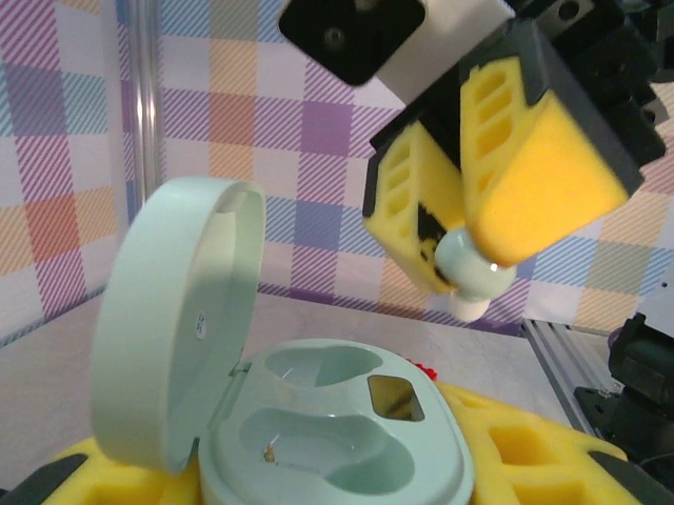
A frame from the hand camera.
What's the camera depth reading for the charging case at column 337, row 431?
A. 65 millimeters
B. 31 millimeters
=> A.
Say the depth of the spot at pixel column 673, row 209.
A. 1250 millimeters
B. 660 millimeters
=> B.
Camera-to-spot at pixel column 557, row 226 range?
A. 94 millimeters
B. 61 millimeters
C. 145 millimeters
=> A.
What is the direct line distance between the charging case at column 337, row 431 and the spot at pixel column 127, row 44?
A. 829 millimeters
B. 2318 millimeters
C. 1386 millimeters
=> A.
How far does the spot at pixel column 646, row 309 lie from the point of view of this shot?
A. 408 millimeters
B. 243 millimeters
=> A.
distance from camera to the spot at pixel column 127, row 44?
A. 394 millimeters
B. 219 millimeters
C. 1268 millimeters
D. 707 millimeters
=> D.
At what distance from the camera does the spot at pixel column 416, row 340 appear?
A. 645 millimeters
B. 1339 millimeters
C. 5771 millimeters
D. 2780 millimeters
=> A.
Based on this photo, what's the distance between the spot at pixel column 549, row 343 and the spot at pixel column 416, row 340?
A. 387 millimeters
B. 672 millimeters
C. 223 millimeters
=> C.
